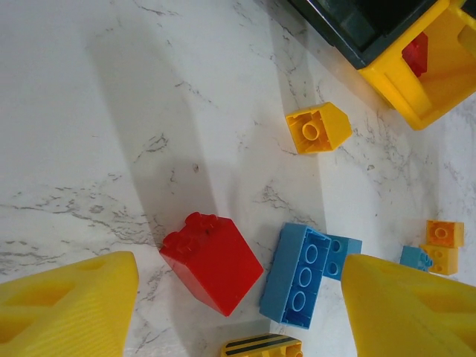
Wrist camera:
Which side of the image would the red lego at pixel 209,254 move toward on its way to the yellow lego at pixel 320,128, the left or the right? Right.
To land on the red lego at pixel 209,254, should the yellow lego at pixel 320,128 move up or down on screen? Down.
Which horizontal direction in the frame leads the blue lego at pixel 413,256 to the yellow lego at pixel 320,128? Left.
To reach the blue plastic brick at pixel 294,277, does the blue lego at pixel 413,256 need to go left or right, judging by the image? Left.
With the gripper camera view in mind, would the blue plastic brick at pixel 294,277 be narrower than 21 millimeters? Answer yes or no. No.
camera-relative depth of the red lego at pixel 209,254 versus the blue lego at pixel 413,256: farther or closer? Closer.
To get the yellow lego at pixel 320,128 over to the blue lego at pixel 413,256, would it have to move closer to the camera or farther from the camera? Farther.
